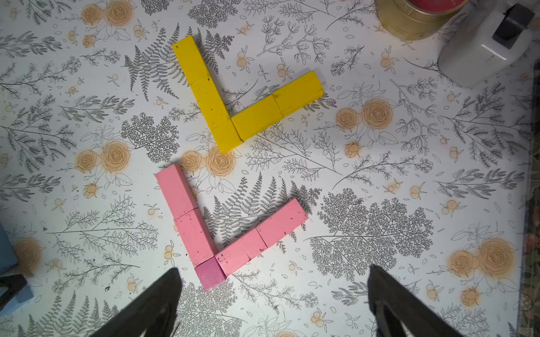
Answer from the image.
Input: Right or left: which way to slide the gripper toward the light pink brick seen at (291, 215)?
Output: Right
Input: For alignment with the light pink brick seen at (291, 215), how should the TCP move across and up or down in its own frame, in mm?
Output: 22 mm to the right, then 65 mm down
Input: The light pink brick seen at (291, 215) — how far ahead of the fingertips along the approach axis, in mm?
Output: About 125 mm
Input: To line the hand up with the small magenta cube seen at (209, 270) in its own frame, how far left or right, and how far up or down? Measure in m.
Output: 0.080 m to the left, then 0.122 m down
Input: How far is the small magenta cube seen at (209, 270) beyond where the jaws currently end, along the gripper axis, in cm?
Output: About 9.5 cm
